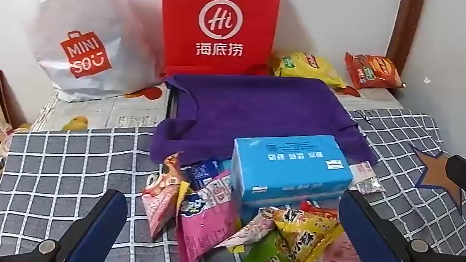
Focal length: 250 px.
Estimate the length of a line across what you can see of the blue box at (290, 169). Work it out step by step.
Actual size: about 9.3 cm
Edge pixels: (290, 137), (292, 203)
Size in the image = sqrt((292 - 290)^2 + (203 - 137)^2) = 66 px
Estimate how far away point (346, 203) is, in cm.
9.8
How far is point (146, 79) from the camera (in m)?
0.52
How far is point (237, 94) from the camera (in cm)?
53.4
